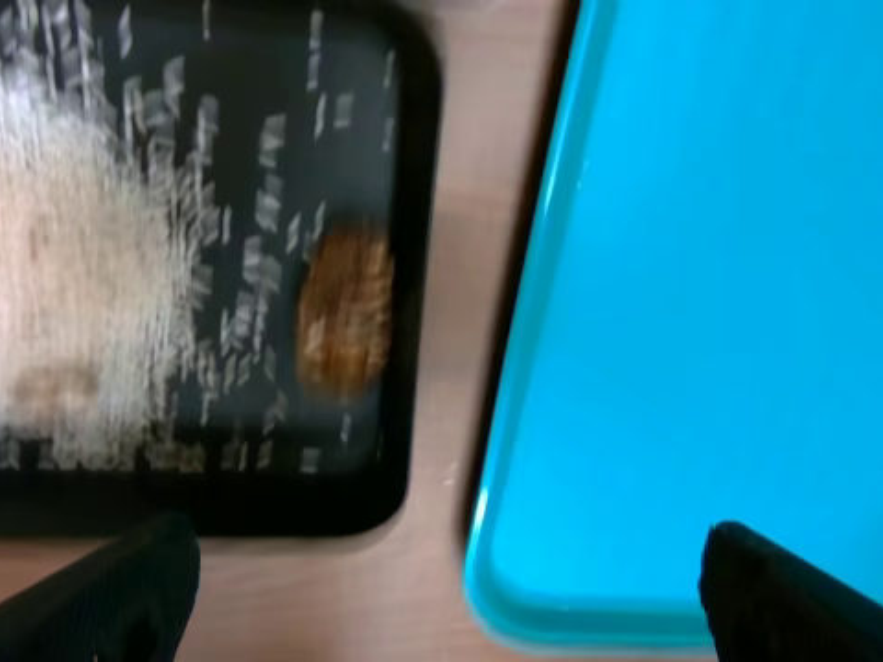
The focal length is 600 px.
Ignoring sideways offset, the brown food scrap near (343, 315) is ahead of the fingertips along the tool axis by 4.7 in.
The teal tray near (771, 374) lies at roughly 10.4 in from the camera.
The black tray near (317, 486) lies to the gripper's left.
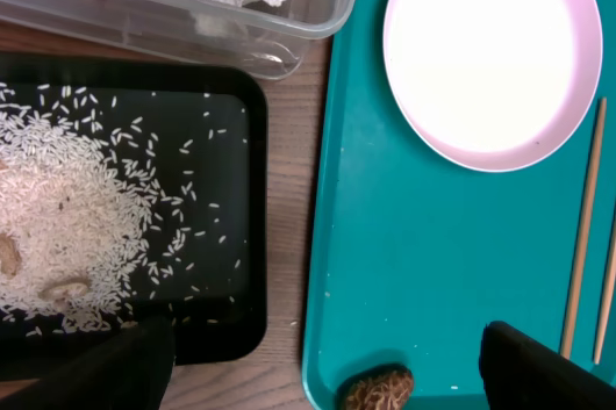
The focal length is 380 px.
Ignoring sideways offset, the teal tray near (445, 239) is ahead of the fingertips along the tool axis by 7.7 in.
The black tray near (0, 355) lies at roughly 9.5 in from the camera.
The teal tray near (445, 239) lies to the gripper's right.
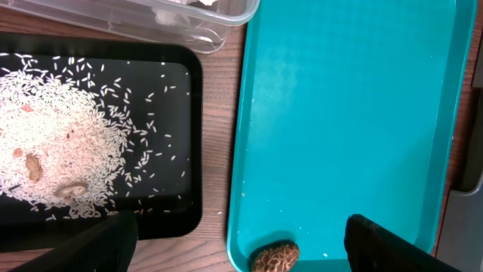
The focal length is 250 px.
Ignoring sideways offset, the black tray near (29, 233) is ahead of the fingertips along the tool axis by 4.0 in.
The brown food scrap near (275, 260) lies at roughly 11.0 in from the camera.
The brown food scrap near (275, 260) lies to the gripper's right.
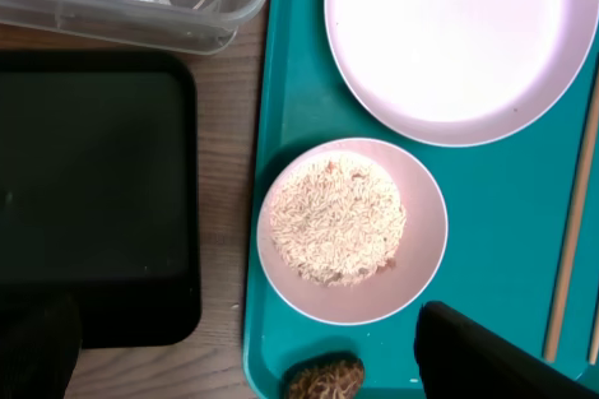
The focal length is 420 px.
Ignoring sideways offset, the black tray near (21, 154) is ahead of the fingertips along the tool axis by 7.2 in.
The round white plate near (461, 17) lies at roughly 11.2 in from the camera.
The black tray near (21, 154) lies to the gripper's left.
